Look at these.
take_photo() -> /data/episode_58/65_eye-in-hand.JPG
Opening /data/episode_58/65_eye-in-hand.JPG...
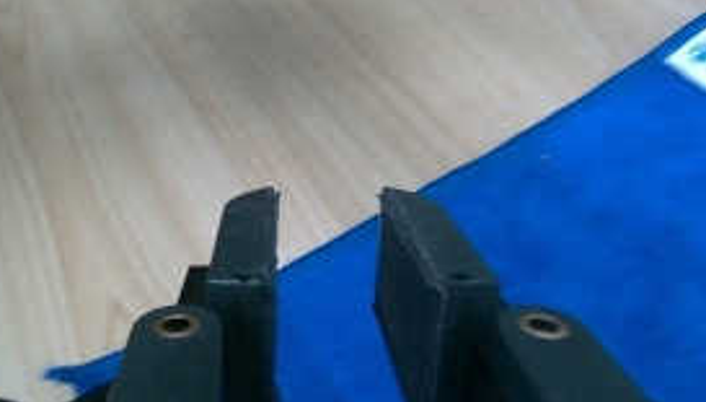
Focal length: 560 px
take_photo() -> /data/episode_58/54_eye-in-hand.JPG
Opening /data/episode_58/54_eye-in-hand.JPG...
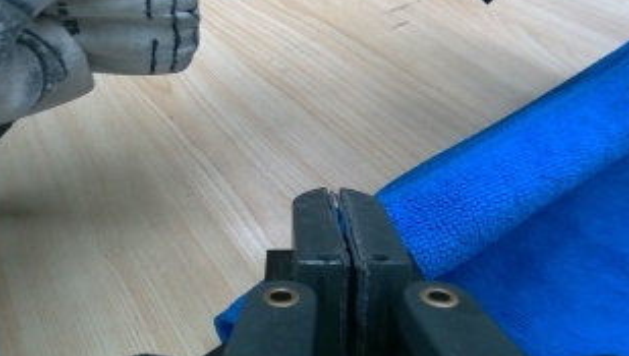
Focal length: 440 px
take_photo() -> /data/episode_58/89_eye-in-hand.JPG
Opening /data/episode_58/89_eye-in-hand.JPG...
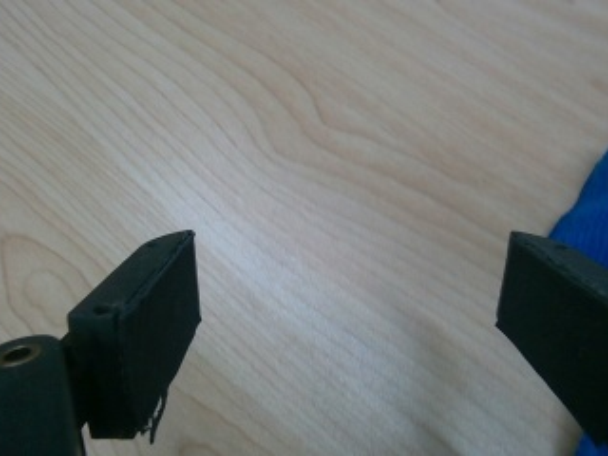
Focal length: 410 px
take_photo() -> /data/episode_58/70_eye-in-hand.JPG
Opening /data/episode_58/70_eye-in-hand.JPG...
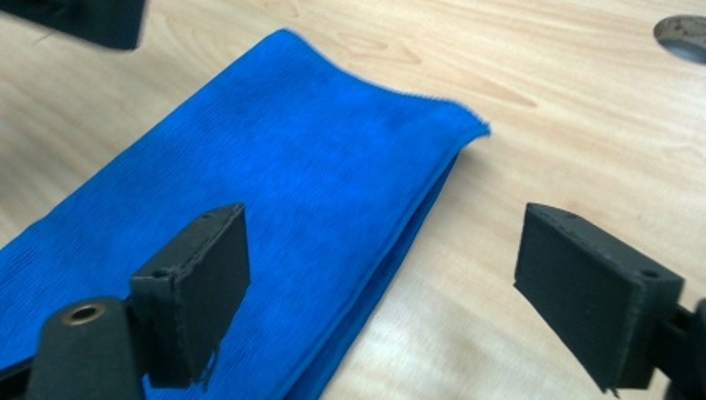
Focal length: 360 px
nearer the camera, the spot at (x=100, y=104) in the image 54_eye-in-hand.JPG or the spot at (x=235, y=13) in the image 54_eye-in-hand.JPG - The spot at (x=100, y=104) in the image 54_eye-in-hand.JPG.
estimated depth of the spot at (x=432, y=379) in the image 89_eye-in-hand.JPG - 5 inches.
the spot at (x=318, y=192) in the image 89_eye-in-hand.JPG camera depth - 6 inches.
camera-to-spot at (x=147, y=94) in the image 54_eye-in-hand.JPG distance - 11 inches.
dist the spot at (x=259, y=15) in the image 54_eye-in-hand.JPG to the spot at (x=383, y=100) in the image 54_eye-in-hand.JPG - 5 inches.
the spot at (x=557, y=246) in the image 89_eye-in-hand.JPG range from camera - 3 inches.
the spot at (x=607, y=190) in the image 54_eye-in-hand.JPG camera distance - 8 inches.
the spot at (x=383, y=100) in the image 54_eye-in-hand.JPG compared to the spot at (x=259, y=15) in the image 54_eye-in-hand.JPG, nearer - The spot at (x=383, y=100) in the image 54_eye-in-hand.JPG.
